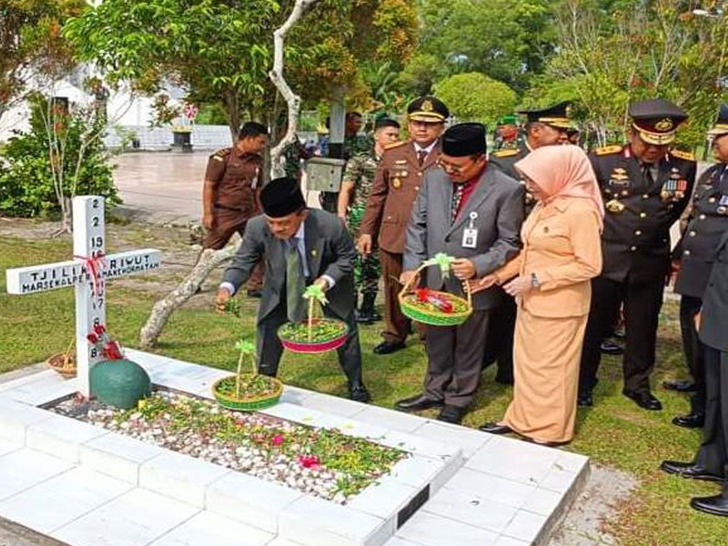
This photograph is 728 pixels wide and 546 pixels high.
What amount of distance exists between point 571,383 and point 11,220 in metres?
10.1

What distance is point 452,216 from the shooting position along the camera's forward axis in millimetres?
4612

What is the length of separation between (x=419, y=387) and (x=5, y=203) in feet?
29.8

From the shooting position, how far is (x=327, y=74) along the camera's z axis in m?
9.69

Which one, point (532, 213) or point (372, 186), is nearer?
point (532, 213)

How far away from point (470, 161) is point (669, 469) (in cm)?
199

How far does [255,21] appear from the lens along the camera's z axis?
8.14 meters

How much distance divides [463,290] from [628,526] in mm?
1562

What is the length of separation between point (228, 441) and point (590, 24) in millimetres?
18106

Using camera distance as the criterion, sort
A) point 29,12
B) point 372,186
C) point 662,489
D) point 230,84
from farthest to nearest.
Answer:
1. point 29,12
2. point 230,84
3. point 372,186
4. point 662,489

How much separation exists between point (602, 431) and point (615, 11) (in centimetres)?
1594

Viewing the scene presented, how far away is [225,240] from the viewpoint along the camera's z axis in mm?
7438

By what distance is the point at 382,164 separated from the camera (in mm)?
5964

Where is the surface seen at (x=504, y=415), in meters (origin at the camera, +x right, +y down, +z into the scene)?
(0.87, 0.88, 4.92)

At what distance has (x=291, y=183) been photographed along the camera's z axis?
425 centimetres

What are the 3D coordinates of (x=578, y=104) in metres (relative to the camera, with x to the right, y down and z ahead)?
(5.14, -4.03, 18.94)

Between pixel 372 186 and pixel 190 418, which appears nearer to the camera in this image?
pixel 190 418

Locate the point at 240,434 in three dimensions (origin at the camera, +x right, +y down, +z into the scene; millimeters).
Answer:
(-613, 801, 3943)

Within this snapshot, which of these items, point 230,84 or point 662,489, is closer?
point 662,489

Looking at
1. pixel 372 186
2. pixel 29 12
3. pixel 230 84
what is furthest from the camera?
pixel 29 12

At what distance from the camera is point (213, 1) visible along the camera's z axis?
26.5 feet

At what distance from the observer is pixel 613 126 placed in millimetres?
13303

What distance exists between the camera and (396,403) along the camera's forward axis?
504 centimetres
